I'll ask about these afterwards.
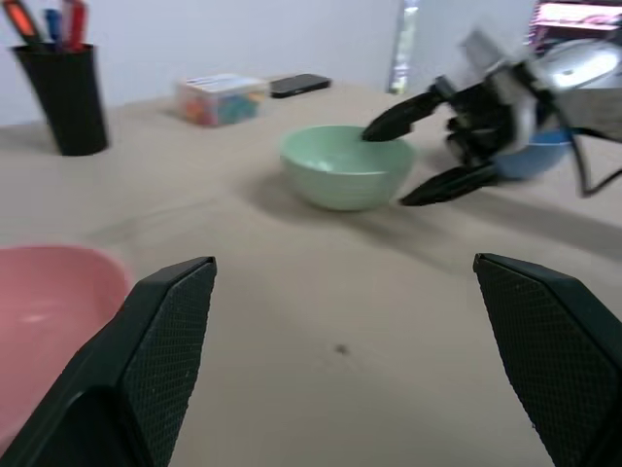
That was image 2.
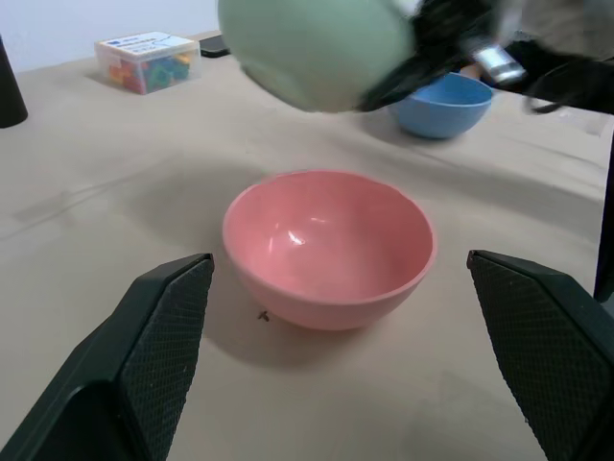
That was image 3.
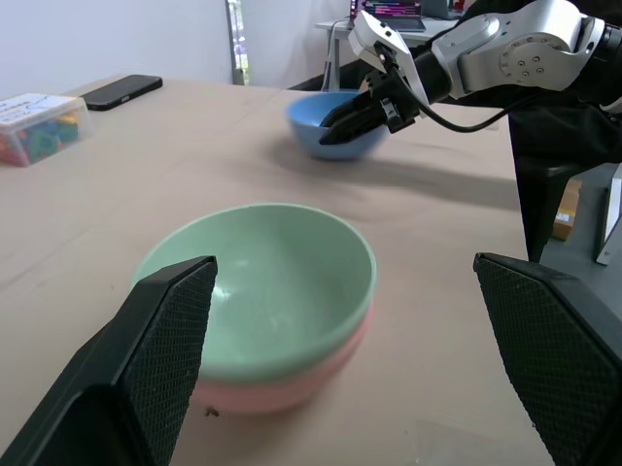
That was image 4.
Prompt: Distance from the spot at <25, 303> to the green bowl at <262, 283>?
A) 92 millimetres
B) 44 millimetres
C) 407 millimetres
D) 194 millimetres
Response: D)

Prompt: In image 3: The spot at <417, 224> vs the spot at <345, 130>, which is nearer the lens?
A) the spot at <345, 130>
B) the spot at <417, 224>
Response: B)

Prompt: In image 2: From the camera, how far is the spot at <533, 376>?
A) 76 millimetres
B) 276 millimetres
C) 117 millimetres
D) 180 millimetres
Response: A)

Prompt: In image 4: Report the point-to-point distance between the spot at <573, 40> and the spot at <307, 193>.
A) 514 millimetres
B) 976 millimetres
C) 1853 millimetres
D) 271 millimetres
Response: D)

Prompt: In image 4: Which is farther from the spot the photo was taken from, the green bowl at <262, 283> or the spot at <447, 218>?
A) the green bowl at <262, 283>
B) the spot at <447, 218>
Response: B)

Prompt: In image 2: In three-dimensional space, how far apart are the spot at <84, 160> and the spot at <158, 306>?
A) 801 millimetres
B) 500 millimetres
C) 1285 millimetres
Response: B)

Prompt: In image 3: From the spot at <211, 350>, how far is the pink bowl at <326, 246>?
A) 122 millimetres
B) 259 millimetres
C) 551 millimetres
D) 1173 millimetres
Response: A)

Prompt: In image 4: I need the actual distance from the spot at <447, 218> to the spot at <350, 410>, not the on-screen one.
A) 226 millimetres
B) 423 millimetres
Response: A)

